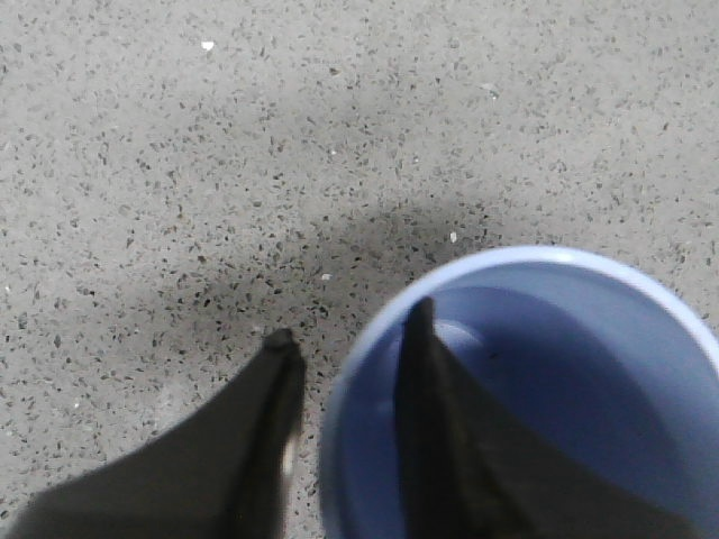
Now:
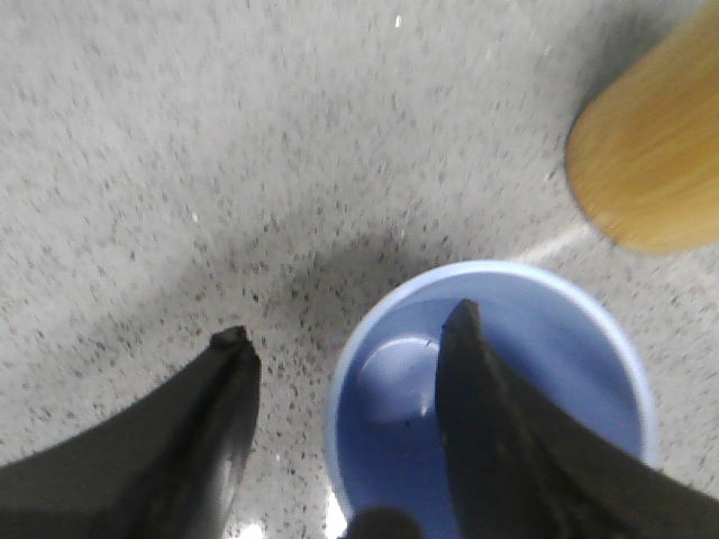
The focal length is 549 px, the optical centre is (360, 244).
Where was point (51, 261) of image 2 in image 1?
[590, 104]
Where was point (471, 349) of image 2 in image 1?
on the gripper
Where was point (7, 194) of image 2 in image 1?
[566, 25]
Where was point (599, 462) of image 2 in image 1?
on the gripper
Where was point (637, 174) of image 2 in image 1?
out of view
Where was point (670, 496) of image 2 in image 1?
on the gripper
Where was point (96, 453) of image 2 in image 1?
on the gripper
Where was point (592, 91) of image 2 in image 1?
out of view
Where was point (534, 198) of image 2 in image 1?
out of view
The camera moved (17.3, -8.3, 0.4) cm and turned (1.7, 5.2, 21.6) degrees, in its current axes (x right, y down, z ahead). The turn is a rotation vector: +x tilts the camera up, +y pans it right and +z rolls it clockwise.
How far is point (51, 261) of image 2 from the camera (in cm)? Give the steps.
Match in image 1: (590, 104)
Lens distortion: small
Without the rotation = (590, 104) rotated by (-1.7, -5.2, -21.6) degrees = (472, 62)
Shift in x = 472 - 51 = 421 px
Pixels from centre = 472 - 360 = 112 px
Depth = (focal length * move right - pixels from centre * move ahead) / shift = (549 * 17.3 - 112 * 0.4) / 421 = (9497.7 - 44.8) / 421 = 9452.9 / 421 = 22.5 cm
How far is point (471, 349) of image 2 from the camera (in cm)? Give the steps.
Match in image 1: it moves with the camera, so can't triangulate
Depth ~ 11.0 cm
